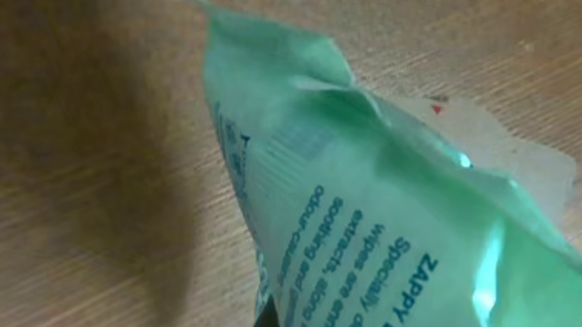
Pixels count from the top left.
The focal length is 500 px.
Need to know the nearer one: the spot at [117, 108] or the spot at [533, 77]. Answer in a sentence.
The spot at [117, 108] is in front.

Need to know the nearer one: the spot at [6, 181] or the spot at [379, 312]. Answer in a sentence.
The spot at [379, 312] is in front.

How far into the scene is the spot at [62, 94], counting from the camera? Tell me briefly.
Roughly 5.4 inches.

